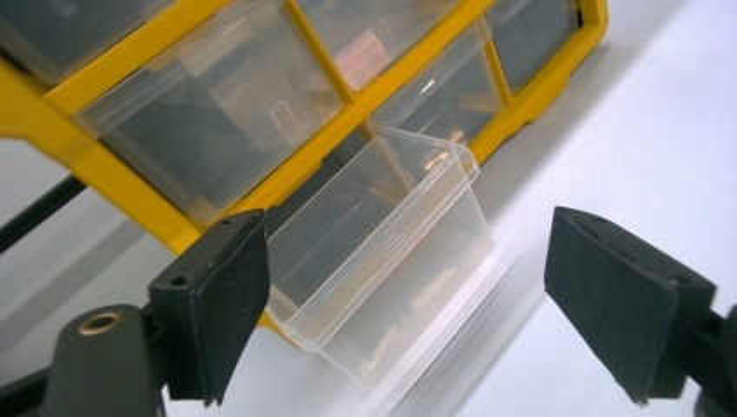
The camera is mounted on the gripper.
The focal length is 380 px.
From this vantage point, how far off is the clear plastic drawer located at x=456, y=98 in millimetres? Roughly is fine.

290 millimeters

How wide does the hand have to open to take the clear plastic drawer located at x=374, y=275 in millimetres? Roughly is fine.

112 millimeters

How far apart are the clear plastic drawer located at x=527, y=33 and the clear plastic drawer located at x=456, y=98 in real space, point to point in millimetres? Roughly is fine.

94 millimeters

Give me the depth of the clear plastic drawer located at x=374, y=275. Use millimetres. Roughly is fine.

164 millimeters

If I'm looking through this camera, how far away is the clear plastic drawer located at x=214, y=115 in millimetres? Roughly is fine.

200 millimeters

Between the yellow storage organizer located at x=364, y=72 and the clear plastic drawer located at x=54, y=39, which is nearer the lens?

The clear plastic drawer

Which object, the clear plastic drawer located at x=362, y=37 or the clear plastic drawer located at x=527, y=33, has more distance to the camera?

The clear plastic drawer located at x=527, y=33

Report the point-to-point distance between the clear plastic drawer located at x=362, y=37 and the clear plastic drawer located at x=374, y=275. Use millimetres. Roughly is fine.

153 millimeters

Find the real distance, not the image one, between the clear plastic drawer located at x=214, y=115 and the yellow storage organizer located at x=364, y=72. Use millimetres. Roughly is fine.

97 millimeters

